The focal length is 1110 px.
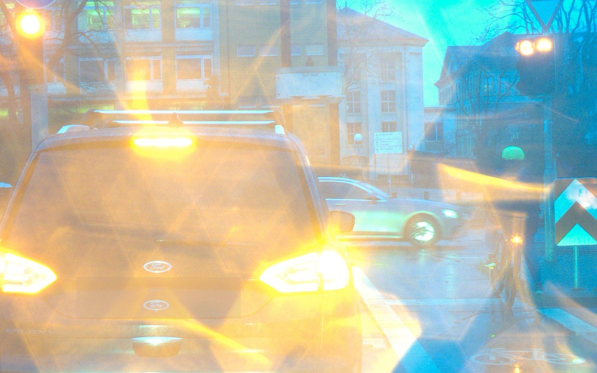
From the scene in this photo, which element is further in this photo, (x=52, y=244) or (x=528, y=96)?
(x=528, y=96)

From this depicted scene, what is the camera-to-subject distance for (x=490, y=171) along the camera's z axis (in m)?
12.6

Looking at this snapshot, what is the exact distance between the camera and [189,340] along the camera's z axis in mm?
4675

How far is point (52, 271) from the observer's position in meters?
4.68

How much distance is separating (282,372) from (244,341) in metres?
0.21

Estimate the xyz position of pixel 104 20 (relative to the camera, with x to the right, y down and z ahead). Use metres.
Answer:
(-2.23, -1.90, 12.75)

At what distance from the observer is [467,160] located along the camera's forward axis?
1258 cm

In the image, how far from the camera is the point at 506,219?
12357mm

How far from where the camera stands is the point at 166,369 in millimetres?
4681

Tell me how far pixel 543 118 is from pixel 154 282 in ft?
28.0

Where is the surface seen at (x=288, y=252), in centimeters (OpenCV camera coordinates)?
(-4, 29, 481)

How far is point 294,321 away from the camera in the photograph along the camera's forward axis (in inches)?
188

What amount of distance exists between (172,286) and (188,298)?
0.09 metres

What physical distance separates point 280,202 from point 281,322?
51 cm

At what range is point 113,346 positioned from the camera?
4.69 m

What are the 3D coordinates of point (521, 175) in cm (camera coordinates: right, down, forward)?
(250, -12, 1242)

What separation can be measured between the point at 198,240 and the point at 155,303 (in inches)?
13.1

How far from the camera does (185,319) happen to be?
4726 millimetres

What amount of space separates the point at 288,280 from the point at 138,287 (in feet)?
2.12

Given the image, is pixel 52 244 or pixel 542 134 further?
pixel 542 134
